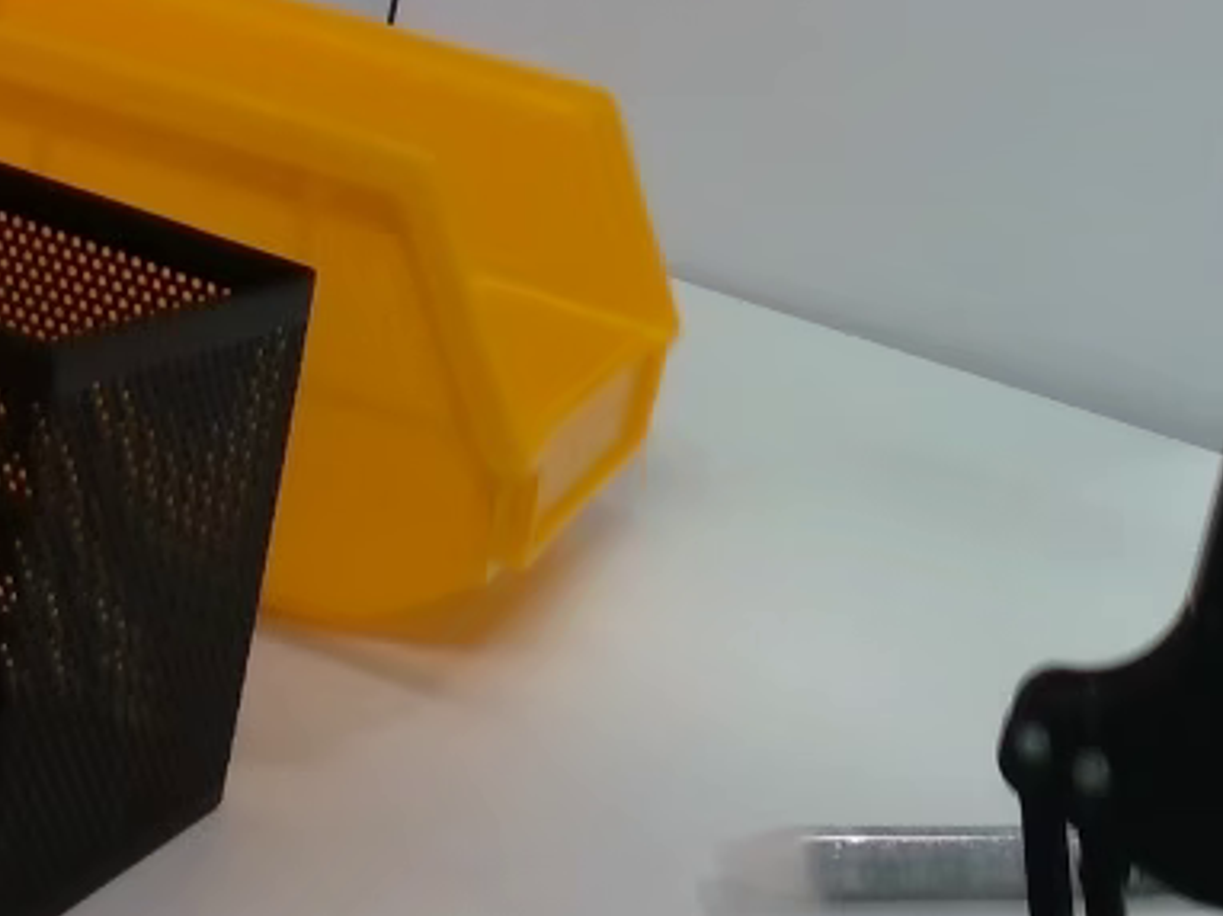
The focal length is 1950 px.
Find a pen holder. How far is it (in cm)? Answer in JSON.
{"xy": [59, 373], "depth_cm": 28.5}
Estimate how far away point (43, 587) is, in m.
0.300
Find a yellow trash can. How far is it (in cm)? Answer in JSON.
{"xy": [536, 347], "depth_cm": 54.1}
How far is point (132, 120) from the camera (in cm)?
41.8
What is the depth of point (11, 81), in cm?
42.0
